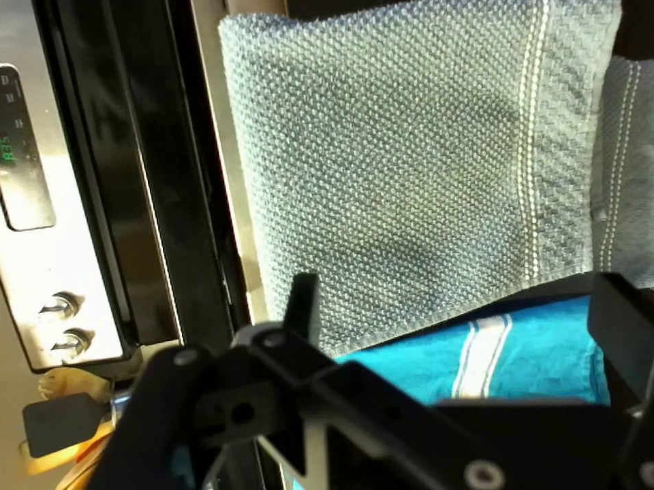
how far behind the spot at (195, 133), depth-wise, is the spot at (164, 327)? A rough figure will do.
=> 579 millimetres.
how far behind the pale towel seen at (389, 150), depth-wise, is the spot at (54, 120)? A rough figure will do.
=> 498 millimetres.
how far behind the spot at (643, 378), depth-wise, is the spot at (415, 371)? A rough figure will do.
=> 261 millimetres.
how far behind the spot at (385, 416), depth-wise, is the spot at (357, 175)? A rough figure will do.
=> 216 millimetres.
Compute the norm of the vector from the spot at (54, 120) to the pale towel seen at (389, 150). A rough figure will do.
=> 685 millimetres.
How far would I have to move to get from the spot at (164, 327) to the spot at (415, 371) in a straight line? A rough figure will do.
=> 653 millimetres.
